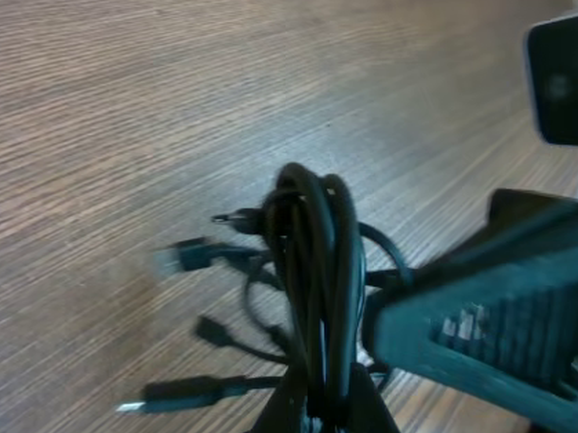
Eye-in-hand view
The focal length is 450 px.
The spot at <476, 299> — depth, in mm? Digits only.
109
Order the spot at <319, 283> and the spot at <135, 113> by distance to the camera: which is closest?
spot at <319, 283>
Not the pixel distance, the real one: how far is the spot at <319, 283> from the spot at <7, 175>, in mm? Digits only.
187
